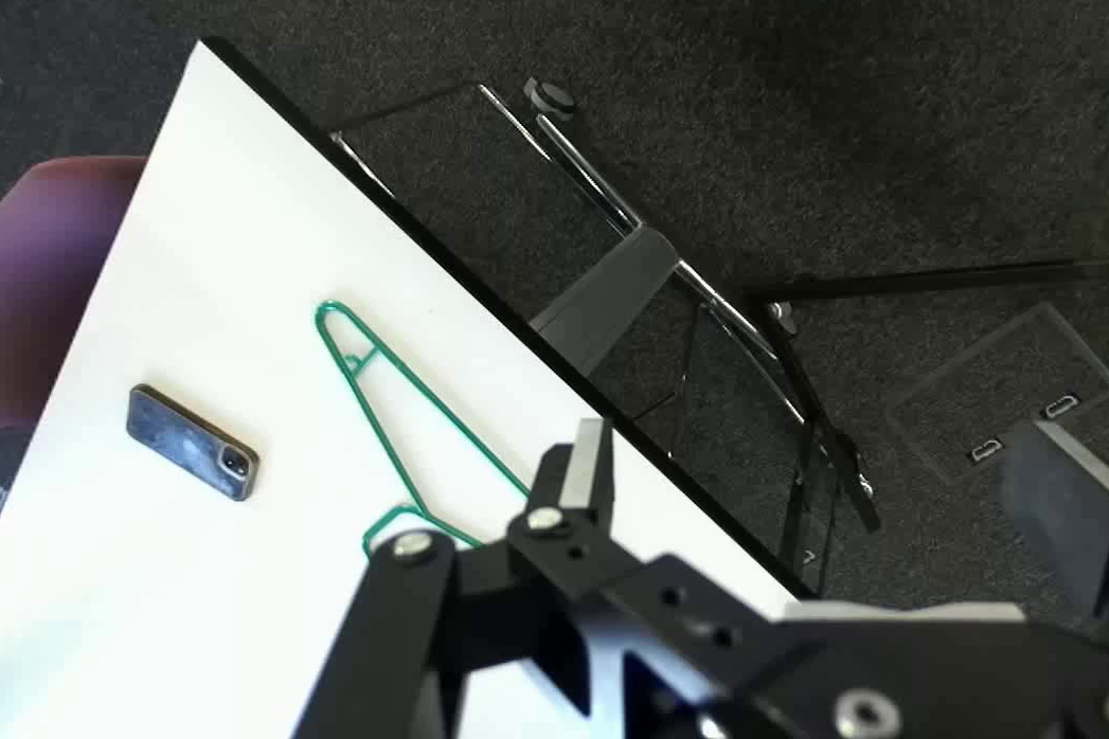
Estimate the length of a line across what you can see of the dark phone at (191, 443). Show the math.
True size ≈ 15.5 cm
Endpoints: (129, 404), (254, 483)
Apparent size = √((254 - 129)² + (483 - 404)²) = 148 px
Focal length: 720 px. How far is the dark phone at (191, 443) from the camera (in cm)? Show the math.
Depth = focal length × true size / apparent size = 720 × 15.5 / 148 = 75.4 cm
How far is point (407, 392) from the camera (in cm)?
66.5
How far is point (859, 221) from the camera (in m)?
1.23
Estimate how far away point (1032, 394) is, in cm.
127.7
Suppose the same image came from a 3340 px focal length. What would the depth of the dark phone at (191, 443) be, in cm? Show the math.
Depth = focal length × true size / apparent size = 3340 × 15.5 / 148 = 349.8 cm
